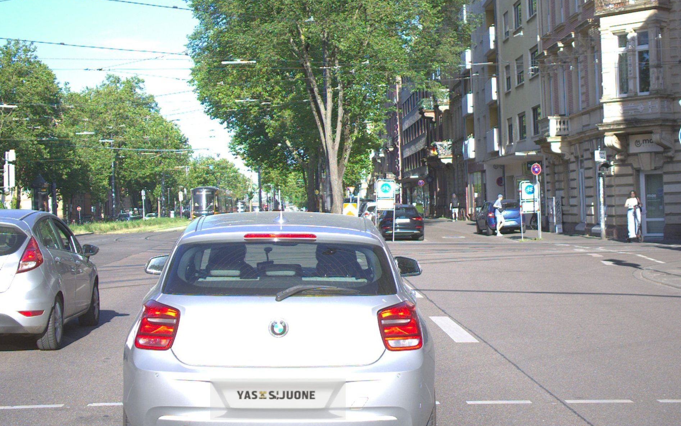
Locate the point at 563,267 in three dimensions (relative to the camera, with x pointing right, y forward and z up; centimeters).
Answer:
(475, 2619, -115)

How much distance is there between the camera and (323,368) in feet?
21.7

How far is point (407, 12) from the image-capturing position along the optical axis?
55263 millimetres

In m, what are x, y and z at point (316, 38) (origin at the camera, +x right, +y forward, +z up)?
(-1.17, 58.95, 8.28)

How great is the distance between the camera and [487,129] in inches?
2986

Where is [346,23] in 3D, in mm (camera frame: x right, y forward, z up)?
(315, 58615, 8953)

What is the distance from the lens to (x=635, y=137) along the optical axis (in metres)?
42.4

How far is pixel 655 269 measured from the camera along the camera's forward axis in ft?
85.5

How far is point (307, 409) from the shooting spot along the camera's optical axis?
6105 millimetres

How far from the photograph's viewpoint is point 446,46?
59.6m

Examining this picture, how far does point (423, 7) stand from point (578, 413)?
46.9m

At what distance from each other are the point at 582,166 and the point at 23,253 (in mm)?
40520

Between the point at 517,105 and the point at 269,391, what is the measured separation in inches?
2376

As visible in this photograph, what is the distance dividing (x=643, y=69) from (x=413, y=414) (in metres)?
37.0

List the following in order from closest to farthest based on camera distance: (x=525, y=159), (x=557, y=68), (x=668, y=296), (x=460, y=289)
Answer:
(x=668, y=296) < (x=460, y=289) < (x=557, y=68) < (x=525, y=159)

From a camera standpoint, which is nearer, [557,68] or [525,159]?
[557,68]

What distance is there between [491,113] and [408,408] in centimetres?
6905

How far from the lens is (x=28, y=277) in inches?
461

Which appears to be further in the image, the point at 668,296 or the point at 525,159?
the point at 525,159

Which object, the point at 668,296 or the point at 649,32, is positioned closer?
the point at 668,296

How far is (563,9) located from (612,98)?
9.62 meters

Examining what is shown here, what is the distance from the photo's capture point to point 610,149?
42982 millimetres

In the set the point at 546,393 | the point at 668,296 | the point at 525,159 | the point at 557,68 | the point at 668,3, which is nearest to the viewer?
the point at 546,393
